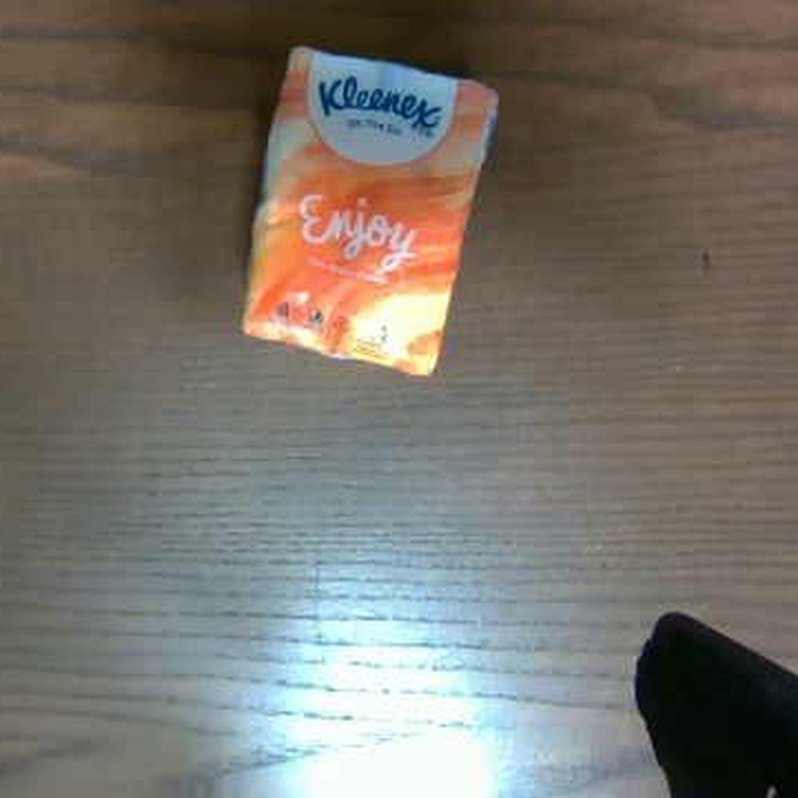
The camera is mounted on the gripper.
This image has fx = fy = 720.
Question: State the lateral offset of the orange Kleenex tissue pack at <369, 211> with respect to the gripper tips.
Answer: 1.9 cm right

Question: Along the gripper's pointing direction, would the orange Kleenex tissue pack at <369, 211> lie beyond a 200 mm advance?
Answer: No

